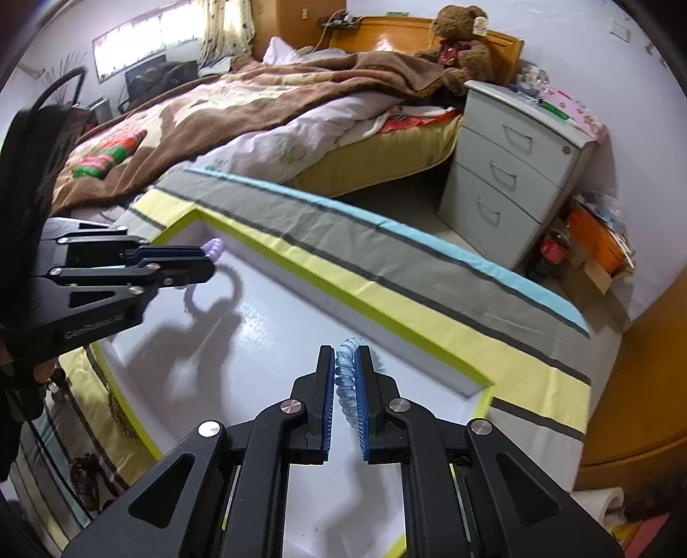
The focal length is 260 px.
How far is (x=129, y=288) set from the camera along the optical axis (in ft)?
0.315

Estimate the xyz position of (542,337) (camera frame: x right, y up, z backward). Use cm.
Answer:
(17.1, -4.1, -17.4)

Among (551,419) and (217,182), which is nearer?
(551,419)

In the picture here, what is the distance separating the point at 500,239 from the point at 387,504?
890 mm

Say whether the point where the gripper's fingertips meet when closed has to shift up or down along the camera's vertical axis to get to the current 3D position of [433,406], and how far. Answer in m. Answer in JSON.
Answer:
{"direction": "down", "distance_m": 0.039}

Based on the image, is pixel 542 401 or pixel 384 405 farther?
pixel 542 401

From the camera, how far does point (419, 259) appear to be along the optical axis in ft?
0.715

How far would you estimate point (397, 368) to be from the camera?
0.164m

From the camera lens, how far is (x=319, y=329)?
0.179 metres

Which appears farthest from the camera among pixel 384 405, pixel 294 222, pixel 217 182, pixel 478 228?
pixel 478 228

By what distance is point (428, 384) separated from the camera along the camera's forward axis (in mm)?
157

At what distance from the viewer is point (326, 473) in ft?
0.416

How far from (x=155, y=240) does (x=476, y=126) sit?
2.818 ft

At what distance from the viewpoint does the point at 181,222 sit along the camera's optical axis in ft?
0.675

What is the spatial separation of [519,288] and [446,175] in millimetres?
894

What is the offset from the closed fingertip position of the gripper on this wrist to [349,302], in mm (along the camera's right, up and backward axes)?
(4, 28, -35)

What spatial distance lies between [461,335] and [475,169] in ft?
2.538

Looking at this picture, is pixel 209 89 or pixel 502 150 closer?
pixel 502 150

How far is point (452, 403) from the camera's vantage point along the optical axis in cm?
14.9

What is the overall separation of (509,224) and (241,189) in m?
0.798

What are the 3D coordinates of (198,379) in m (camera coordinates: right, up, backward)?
(-0.099, -0.063, -0.155)

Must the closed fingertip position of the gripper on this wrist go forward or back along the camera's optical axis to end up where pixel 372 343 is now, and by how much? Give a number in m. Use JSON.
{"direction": "forward", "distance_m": 0.044}

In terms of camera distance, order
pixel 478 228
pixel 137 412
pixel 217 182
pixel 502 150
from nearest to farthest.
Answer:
1. pixel 137 412
2. pixel 217 182
3. pixel 502 150
4. pixel 478 228

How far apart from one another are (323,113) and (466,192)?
560 mm

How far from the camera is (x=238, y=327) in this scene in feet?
0.586

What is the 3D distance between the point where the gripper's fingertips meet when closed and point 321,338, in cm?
4.9

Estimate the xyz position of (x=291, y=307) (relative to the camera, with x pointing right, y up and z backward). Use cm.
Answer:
(-3.6, -1.4, -18.8)
